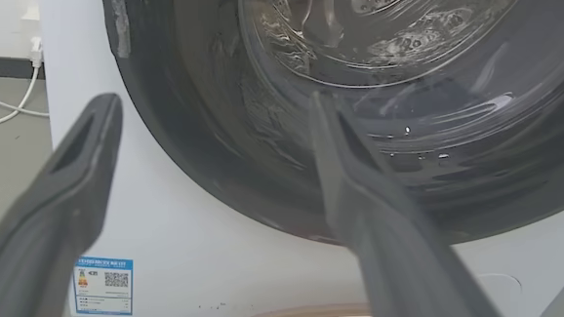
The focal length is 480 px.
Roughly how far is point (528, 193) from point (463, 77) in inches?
4.76

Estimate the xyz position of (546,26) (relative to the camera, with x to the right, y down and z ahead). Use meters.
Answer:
(0.232, -0.116, 0.430)

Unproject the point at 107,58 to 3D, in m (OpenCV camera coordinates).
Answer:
(-0.143, -0.082, 0.375)

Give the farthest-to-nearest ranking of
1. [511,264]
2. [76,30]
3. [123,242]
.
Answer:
[511,264]
[123,242]
[76,30]

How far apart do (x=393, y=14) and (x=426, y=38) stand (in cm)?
4.4

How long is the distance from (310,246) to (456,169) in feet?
0.593

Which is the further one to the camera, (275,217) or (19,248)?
(275,217)

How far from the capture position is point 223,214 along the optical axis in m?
0.513

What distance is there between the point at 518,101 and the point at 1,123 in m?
0.924

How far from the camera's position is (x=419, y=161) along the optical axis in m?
0.466

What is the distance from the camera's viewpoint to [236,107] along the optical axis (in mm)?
403

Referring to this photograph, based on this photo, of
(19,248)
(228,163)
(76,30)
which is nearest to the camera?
(19,248)

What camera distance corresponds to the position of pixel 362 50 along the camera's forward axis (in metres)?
0.451

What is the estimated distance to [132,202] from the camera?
48.8 cm

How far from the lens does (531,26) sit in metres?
0.439

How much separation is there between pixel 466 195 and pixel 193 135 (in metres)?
0.259

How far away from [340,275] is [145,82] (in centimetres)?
35.3

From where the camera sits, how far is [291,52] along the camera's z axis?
0.424 meters

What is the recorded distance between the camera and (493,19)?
17.71 inches

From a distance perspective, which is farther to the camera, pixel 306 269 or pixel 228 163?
pixel 306 269

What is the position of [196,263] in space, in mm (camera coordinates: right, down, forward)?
(-98, 118, 564)

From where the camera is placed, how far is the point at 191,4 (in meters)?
0.339

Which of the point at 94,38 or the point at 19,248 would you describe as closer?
the point at 19,248
